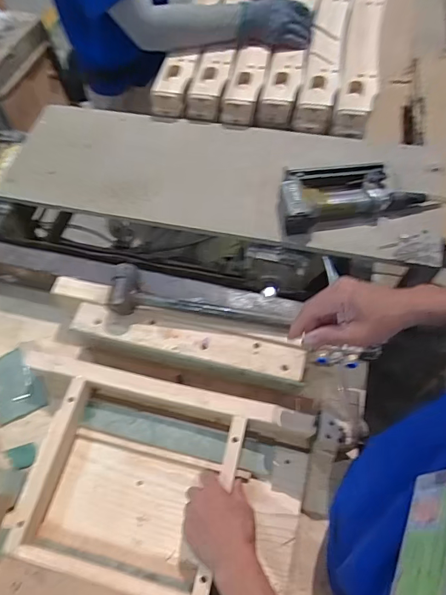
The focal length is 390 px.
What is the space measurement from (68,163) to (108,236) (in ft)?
0.699

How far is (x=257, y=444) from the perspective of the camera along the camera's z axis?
1.981 ft

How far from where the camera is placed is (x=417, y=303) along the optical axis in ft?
1.560

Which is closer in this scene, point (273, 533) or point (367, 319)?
point (367, 319)

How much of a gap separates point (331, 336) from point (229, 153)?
1.577ft

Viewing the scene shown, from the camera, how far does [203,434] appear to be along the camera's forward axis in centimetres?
61.0

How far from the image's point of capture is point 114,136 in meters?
0.868

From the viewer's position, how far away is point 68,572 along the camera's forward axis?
462 millimetres

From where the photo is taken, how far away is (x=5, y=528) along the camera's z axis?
522 mm

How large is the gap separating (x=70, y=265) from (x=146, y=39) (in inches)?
20.49

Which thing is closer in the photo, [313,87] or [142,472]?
[142,472]

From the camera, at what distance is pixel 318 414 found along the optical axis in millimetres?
610

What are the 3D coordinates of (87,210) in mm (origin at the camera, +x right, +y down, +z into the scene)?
(-258, -152, 764)

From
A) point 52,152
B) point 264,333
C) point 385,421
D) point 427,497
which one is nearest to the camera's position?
point 427,497

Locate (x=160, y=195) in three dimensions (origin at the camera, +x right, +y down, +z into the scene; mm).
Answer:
(-120, -180, 777)

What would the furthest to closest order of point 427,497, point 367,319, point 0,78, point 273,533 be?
point 0,78
point 273,533
point 367,319
point 427,497

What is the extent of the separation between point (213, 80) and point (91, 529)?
881 millimetres

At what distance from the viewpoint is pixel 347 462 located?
0.609 metres

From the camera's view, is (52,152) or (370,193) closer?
(370,193)

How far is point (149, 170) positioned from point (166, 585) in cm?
71.6

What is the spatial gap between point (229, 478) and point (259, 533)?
0.105m

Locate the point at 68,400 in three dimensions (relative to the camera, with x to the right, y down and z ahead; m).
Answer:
(-0.248, 0.168, 0.596)

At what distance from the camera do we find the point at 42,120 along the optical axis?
2.920 feet
